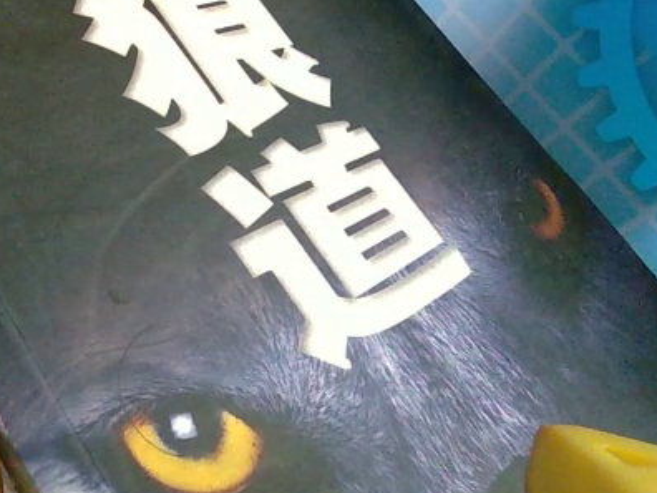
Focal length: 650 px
depth of the dark wolf-eyed book at column 218, row 261
=> 11 centimeters.
depth of the surface at column 17, row 292
=> 9 centimeters.
depth of the surface at column 430, row 296
=> 13 centimeters.
